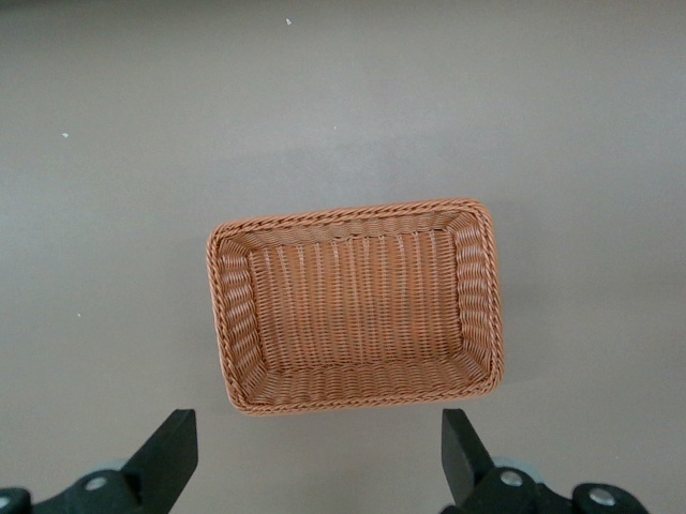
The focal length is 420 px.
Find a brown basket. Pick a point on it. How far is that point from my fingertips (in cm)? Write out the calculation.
Where the fingertips would meet: pixel (320, 418), depth ≈ 16.4 cm
Brown basket: pixel (354, 210), depth ≈ 49.0 cm
Ahead = object depth - fingertip depth = 49.0 - 16.4 = 32.6 cm
Right of the fingertips ≈ 2.0 cm
Down from the fingertips ≈ -12.3 cm
Straight-line distance = √(ahead² + right² + down²) = √(32.6² + 2.0² + (-12.3)²) = 34.9 cm
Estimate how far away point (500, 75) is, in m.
0.531
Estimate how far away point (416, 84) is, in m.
0.535
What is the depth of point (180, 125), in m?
0.549
